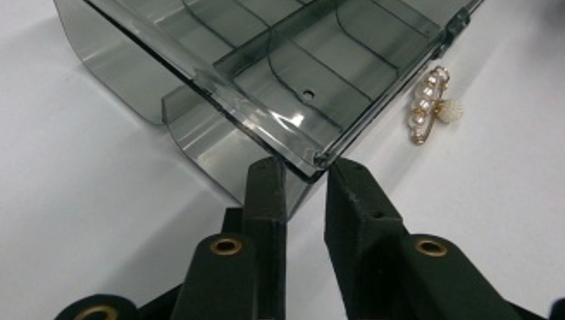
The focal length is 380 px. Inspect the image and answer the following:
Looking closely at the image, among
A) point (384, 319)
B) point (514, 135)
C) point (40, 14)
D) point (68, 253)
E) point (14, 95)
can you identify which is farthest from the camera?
point (514, 135)

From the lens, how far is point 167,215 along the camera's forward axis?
13.8 cm

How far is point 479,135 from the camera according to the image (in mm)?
197

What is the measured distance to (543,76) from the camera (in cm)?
23.8

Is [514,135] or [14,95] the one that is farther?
[514,135]

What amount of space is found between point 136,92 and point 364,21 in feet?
0.462

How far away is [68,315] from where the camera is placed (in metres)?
0.055

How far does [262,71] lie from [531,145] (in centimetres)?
14.8

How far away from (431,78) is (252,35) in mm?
97

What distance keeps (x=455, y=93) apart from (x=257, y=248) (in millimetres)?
178

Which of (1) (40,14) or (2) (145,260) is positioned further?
(1) (40,14)

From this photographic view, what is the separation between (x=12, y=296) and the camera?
0.113 m

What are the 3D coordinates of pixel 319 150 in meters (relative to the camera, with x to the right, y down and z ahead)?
(0.009, -0.002, 0.090)

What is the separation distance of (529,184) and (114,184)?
0.192 m

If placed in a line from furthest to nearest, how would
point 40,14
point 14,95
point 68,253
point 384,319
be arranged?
point 40,14 > point 14,95 > point 68,253 > point 384,319

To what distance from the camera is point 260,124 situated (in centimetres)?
9.7

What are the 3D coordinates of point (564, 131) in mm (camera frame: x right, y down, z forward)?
(159, -16, 215)

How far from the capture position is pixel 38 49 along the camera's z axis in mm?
163

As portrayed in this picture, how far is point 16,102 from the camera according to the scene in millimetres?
148

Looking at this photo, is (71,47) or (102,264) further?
(71,47)

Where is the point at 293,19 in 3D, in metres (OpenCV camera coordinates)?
(0.005, -0.067, 0.179)

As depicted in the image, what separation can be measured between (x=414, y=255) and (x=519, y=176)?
15.2cm

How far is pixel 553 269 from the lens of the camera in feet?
0.538
